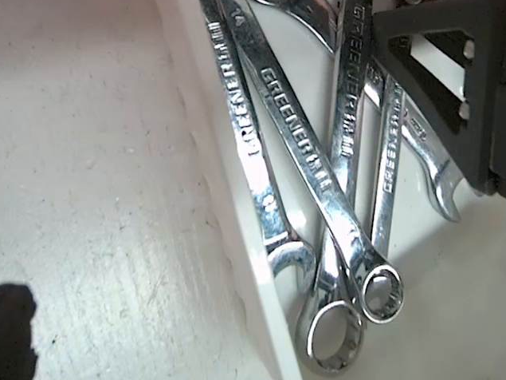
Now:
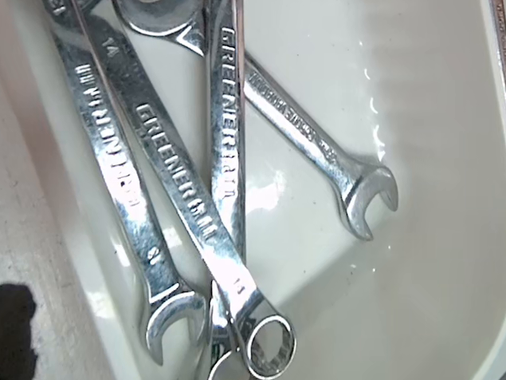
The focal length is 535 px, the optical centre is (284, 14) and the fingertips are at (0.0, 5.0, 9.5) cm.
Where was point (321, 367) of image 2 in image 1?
[418, 330]
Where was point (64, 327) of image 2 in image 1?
[185, 269]
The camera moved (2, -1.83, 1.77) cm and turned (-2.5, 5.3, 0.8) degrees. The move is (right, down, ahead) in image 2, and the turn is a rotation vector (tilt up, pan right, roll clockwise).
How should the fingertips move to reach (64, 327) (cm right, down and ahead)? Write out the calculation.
Match in image 1: (185, 269)
Lens distortion: small
Corrected for the turn = (185, 269) rotated by (2.5, -5.3, -0.8) degrees = (139, 248)
Shift in y = 248 - 327 = -79 px
Pixels from centre = 248 - 14 = 234 px
Depth = (focal length × move down - pixels from centre × move ahead) / shift = (535 × (-1.83) - 234 × 1.77) / (-79) = (-979.05 - 414.18) / (-79) = -1393.23 / (-79) = 17.6 cm
Right of the camera ≈ -7.2 cm
Down from the camera ≈ 9.6 cm
Offset = (right, down, depth) - fingertips = (-7.2, 9.6, 17.6) - (0.0, 5.0, 9.5) = (-7.2, 4.6, 8.1) cm
If I closed now, would that point be between the fingertips? no
